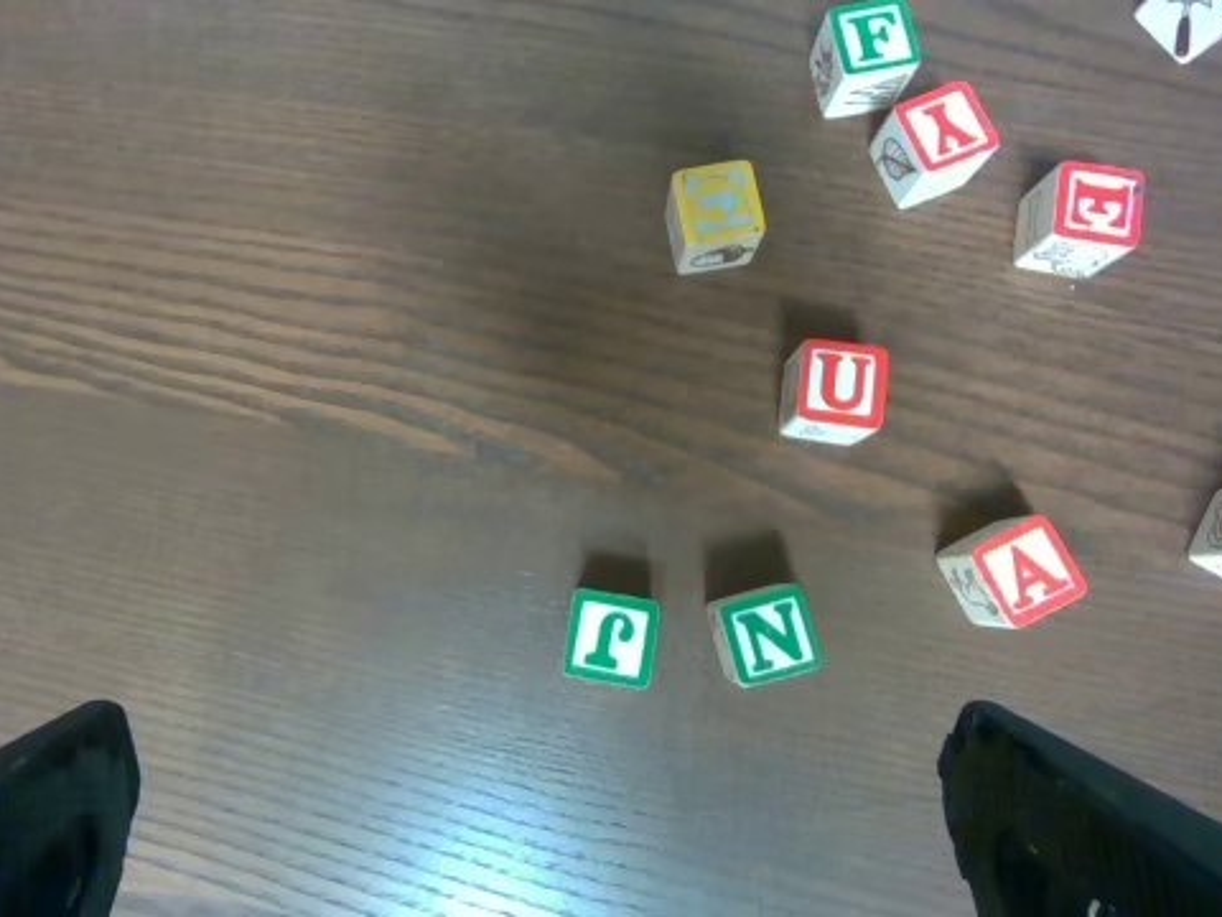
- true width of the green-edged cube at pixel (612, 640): 31 millimeters
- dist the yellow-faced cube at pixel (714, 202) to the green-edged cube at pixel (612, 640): 166 millimeters
